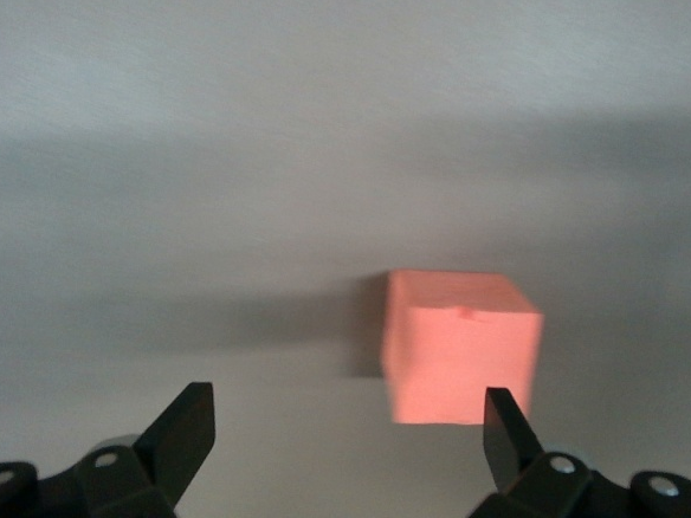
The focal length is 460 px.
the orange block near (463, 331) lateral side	Right.
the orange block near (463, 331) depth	8 in.
